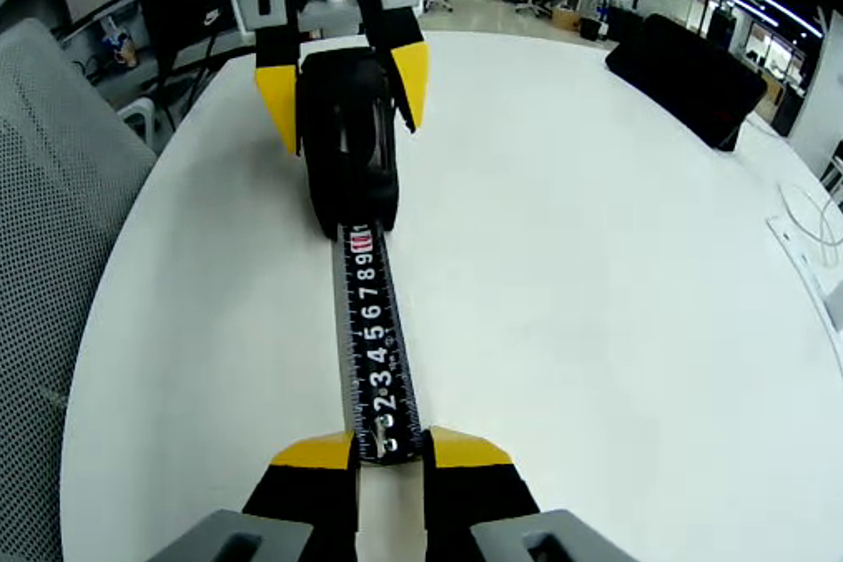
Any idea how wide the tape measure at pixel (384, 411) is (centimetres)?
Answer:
2.2
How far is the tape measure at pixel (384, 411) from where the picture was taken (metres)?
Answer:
0.123
